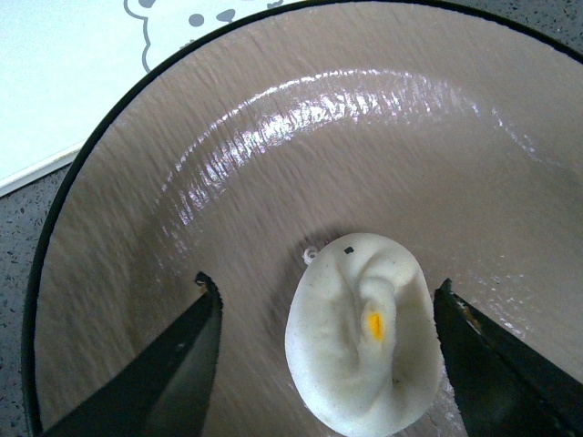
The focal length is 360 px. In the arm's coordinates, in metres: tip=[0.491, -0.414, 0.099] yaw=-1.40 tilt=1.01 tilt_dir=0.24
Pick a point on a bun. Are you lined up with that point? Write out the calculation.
Bun: pixel (360, 332)
Spot straight below the gripper: (322, 305)
Gap right in the image: about 0.010 m
Gap up in the image: about -0.008 m
Image right, in the arm's axes = (cos(yaw), sin(yaw)) = (cos(-1.40), sin(-1.40)) = (0.170, -0.985)
Image up, in the arm's axes = (-sin(yaw), cos(yaw)) = (0.985, 0.170)
Move = gap right * image right + gap up * image up = 0.010 * (0.170, -0.985) + (-0.008) * (0.985, 0.170) = (-0.006, -0.011) m
Goal = tip + move = (0.491, -0.414) + (-0.006, -0.011) = (0.485, -0.425) m
Length of the move = sqrt((-0.006)^2 + (-0.011)^2) = 0.013 m
Lined up (within 0.02 m)? 0.013 < 0.02, so yes
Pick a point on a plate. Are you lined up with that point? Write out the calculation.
Plate: pixel (274, 164)
Spot straight below the gripper: (322, 305)
Gap right in the image: about -0.018 m
Gap up in the image: about 0.060 m
Image right, in the arm's axes = (cos(yaw), sin(yaw)) = (cos(-1.40), sin(-1.40)) = (0.170, -0.985)
Image up, in the arm's axes = (-sin(yaw), cos(yaw)) = (0.985, 0.170)
Move = gap right * image right + gap up * image up = -0.018 * (0.170, -0.985) + 0.060 * (0.985, 0.170) = (0.056, 0.028) m
Goal = tip + move = (0.491, -0.414) + (0.056, 0.028) = (0.547, -0.386) m
Length of the move = sqrt(0.056^2 + 0.028^2) = 0.063 m
Lined up (within 0.02 m)? 0.063 >= 0.02, so no
